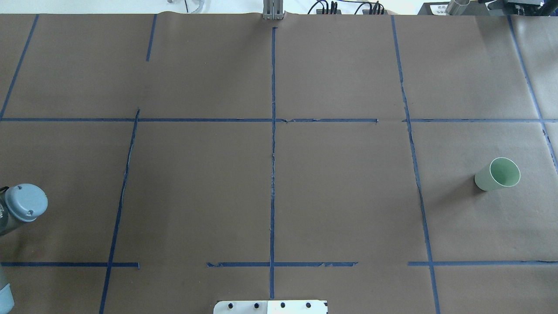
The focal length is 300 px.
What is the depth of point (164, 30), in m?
1.000
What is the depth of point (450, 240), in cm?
78.6
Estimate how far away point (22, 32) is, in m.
0.996
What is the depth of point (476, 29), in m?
1.024
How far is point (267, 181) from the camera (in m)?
0.829
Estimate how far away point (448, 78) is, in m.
0.953
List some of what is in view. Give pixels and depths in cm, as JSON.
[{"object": "steel tumbler cup", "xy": [454, 8], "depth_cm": 107.7}, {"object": "green plastic cup", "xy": [501, 172], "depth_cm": 80.5}, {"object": "aluminium frame post", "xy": [272, 9], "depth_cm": 99.2}]
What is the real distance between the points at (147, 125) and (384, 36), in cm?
80.5
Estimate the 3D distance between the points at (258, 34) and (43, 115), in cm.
69.4
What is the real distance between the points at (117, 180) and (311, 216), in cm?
53.5
